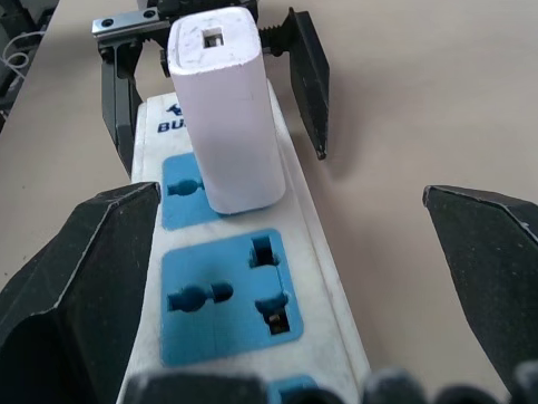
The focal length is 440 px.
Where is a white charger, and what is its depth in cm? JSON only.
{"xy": [216, 69], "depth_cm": 11.3}
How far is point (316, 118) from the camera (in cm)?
18.8
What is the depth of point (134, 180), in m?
0.156
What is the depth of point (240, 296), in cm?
11.7
